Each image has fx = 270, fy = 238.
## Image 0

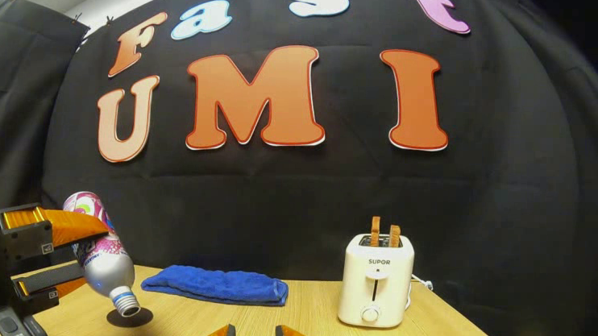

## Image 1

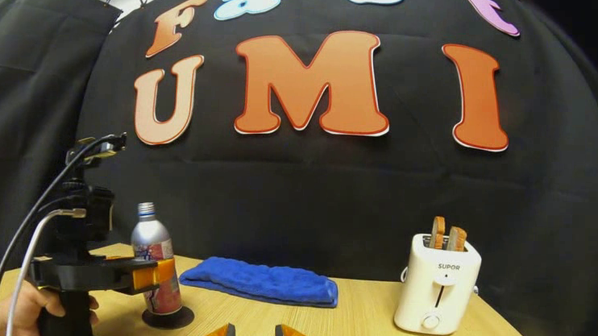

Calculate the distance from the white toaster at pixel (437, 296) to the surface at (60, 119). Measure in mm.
1406
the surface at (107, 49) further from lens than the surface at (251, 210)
Yes.
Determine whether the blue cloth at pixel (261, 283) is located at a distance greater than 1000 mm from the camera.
No.
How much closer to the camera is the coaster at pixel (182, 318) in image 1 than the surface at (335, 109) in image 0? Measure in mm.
258
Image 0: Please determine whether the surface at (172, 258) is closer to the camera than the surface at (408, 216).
No.
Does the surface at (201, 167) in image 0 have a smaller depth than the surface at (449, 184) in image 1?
No.
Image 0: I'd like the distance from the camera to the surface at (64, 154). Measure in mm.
761
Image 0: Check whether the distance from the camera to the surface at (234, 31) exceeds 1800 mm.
No.
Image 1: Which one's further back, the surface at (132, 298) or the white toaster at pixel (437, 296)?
surface at (132, 298)
